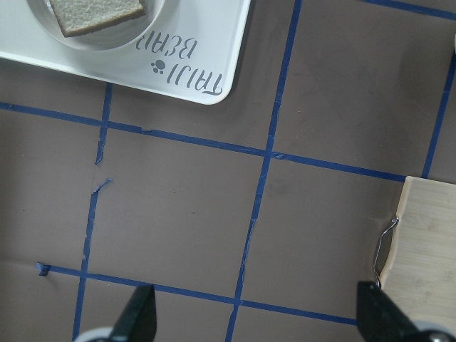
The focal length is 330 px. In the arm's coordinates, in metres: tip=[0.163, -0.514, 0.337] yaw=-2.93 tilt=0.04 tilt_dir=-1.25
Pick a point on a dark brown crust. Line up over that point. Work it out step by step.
Dark brown crust: pixel (80, 32)
Going straight down, the gripper lands at: (239, 192)
Error right in the image ≈ -0.205 m
Error up in the image ≈ 0.226 m
Image right, in the arm's axes = (cos(yaw), sin(yaw)) = (cos(-2.93), sin(-2.93)) = (-0.978, -0.210)
Image up, in the arm's axes = (-sin(yaw), cos(yaw)) = (0.210, -0.978)
Move = error right · image right + error up · image up = -0.205 · (-0.978, -0.210) + 0.226 · (0.210, -0.978) = (0.248, -0.178) m
New position = tip + move = (0.163, -0.514) + (0.248, -0.178) = (0.411, -0.692) m
Length of the move = √(0.248² + (-0.178)²) = 0.305 m
Lined up already (within 0.02 m)? 0.305 ≥ 0.02, so no
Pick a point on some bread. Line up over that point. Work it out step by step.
Bread: pixel (80, 17)
Going straight down, the gripper lands at: (239, 192)
Error right in the image ≈ -0.202 m
Error up in the image ≈ 0.243 m
Image right, in the arm's axes = (cos(yaw), sin(yaw)) = (cos(-2.93), sin(-2.93)) = (-0.978, -0.210)
Image up, in the arm's axes = (-sin(yaw), cos(yaw)) = (0.210, -0.978)
Move = error right · image right + error up · image up = -0.202 · (-0.978, -0.210) + 0.243 · (0.210, -0.978) = (0.249, -0.195) m
New position = tip + move = (0.163, -0.514) + (0.249, -0.195) = (0.412, -0.709) m
Length of the move = √(0.249² + (-0.195)²) = 0.316 m
Lined up already (within 0.02 m)? 0.316 ≥ 0.02, so no
